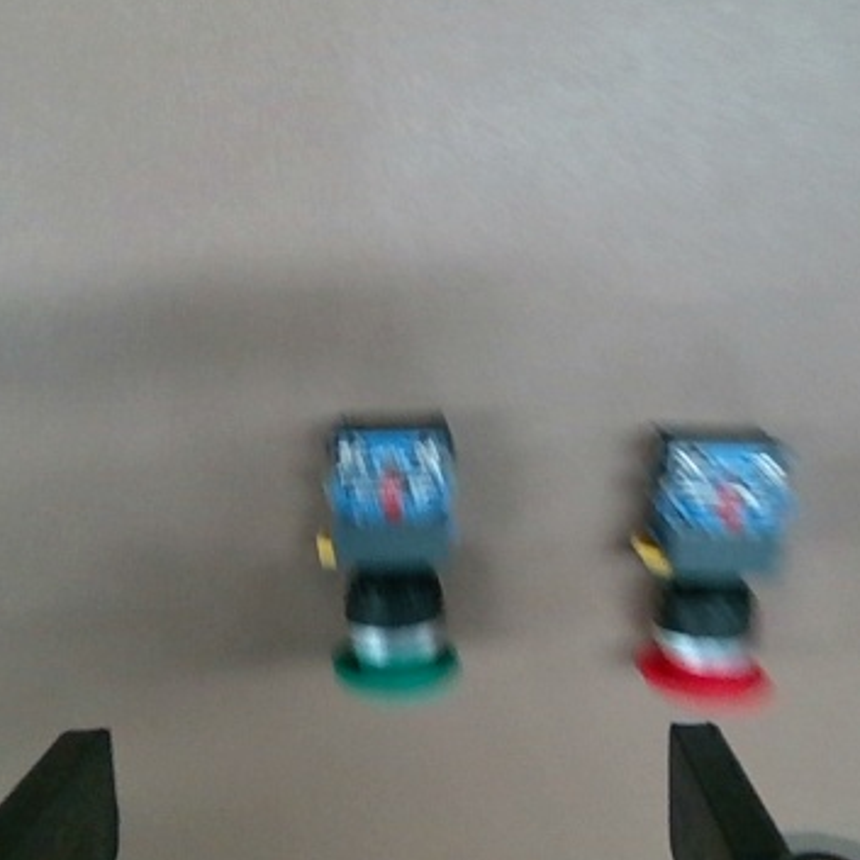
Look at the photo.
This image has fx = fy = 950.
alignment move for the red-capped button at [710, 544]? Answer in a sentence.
That's 8.2 cm right and 0.8 cm up.
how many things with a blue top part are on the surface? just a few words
two of them
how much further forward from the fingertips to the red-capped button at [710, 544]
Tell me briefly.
Looks like 9.6 cm.
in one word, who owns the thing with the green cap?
unknown
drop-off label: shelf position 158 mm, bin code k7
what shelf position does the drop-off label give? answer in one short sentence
the label gives a shelf position of 158 mm.
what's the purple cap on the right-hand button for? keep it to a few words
that cap is red, not purple
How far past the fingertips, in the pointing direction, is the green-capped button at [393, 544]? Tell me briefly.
Looks like 9.4 cm.
